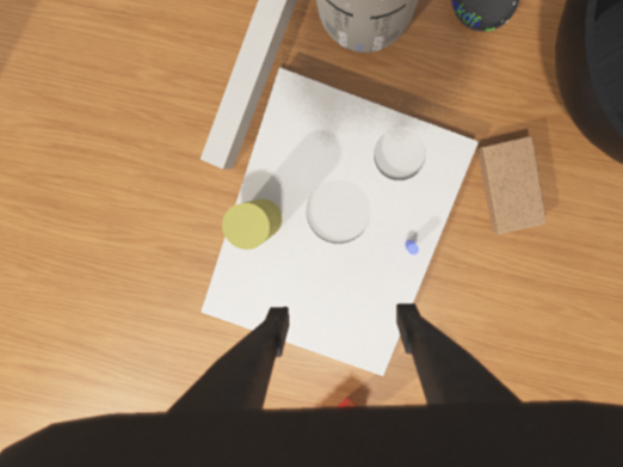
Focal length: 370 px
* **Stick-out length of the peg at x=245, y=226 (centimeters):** 4.7
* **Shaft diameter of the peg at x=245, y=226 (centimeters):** 3.2
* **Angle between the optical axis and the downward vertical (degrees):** 11
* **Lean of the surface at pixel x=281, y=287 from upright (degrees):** 90
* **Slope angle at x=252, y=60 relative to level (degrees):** 0
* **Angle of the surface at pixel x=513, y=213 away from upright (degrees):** 90
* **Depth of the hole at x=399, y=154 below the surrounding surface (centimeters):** 0.7
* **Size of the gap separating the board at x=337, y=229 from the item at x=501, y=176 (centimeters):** 0.5
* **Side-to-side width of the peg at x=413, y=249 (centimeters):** 0.9
